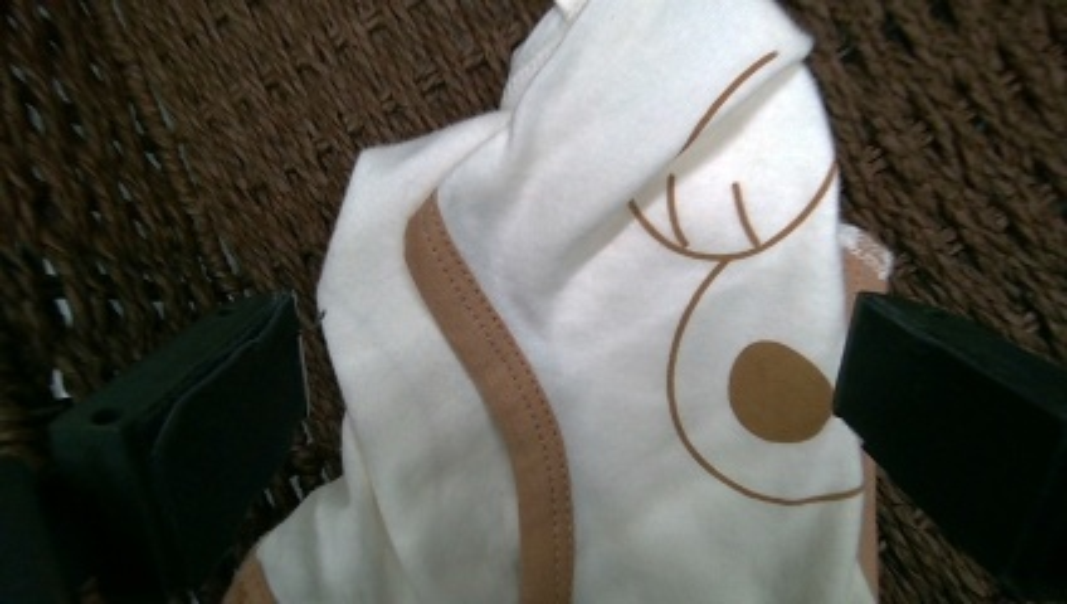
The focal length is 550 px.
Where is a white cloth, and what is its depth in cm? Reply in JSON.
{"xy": [592, 341], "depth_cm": 11.9}
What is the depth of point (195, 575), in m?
0.061
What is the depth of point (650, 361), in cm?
11.9
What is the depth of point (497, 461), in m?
0.118
